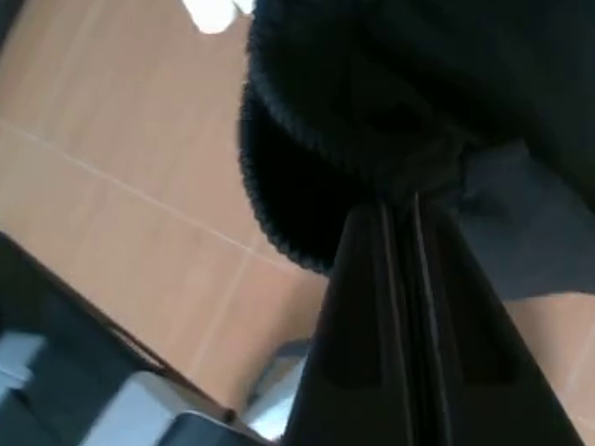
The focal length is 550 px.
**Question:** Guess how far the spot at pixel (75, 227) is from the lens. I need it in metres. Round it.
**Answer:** ~1.74 m

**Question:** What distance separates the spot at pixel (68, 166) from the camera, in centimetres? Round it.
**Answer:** ~178 cm

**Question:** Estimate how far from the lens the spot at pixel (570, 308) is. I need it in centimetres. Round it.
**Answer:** ~118 cm

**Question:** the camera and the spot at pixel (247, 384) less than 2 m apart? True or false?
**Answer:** true

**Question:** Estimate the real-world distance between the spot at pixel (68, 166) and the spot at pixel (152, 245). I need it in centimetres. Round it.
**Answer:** ~40 cm

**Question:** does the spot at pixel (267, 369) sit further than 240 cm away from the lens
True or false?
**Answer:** false

